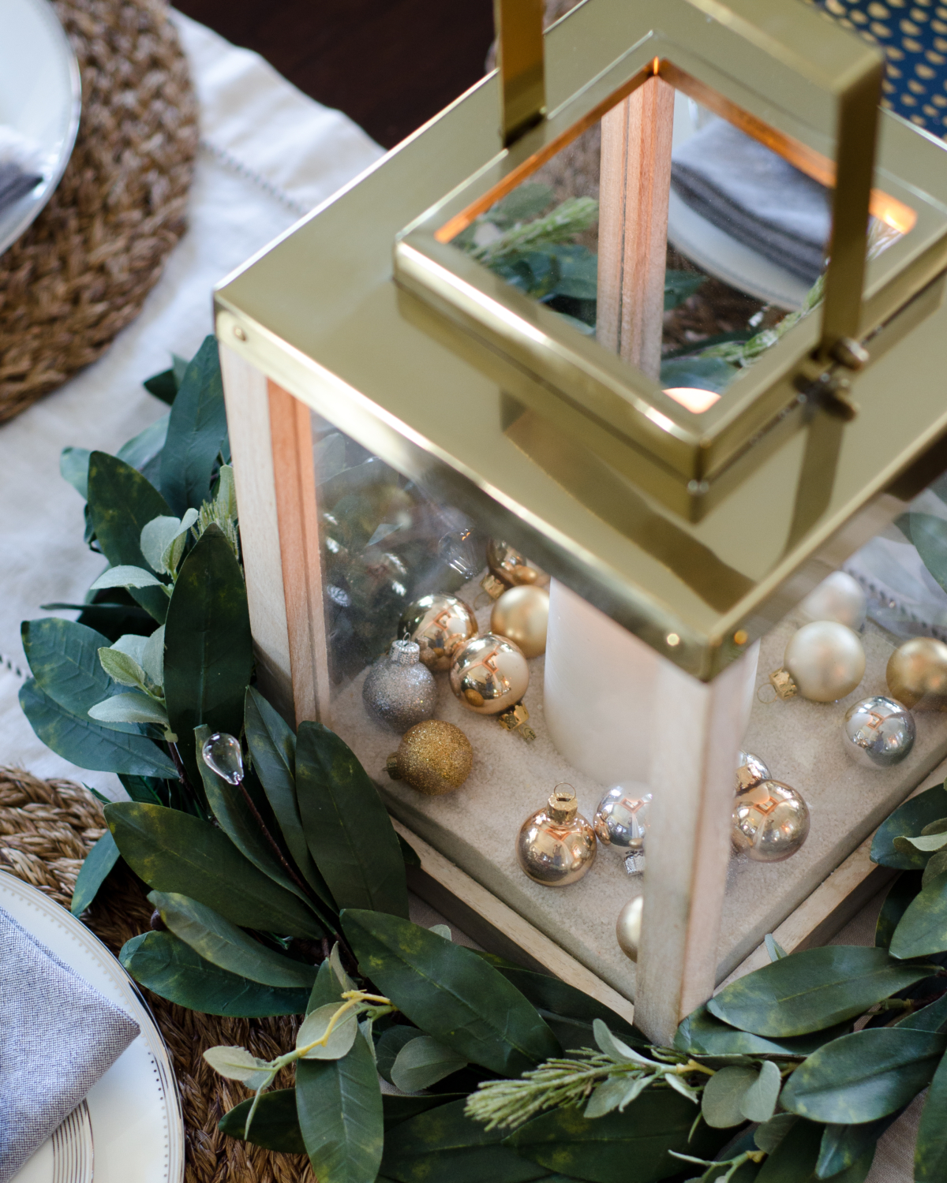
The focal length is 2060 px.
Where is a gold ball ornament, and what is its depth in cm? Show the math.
Position in the image: (821, 662)
Edge pixels: (776, 688), (859, 640)
Apparent size = sqrt((859 - 776)^2 + (688 - 640)^2) = 96 px
True size: about 3.7 cm
Distance = focal length * true size / apparent size = 2060 * 3.7 / 96 = 79.4 cm
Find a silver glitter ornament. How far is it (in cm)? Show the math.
Position in the image: (400, 688)
Edge pixels: (398, 731), (402, 641)
Apparent size = sqrt((402 - 398)^2 + (731 - 641)^2) = 90 px
True size: about 3.6 cm
Distance = focal length * true size / apparent size = 2060 * 3.6 / 90 = 82.4 cm
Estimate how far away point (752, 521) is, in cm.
62.7
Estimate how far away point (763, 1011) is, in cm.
72.2
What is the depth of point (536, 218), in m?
0.724
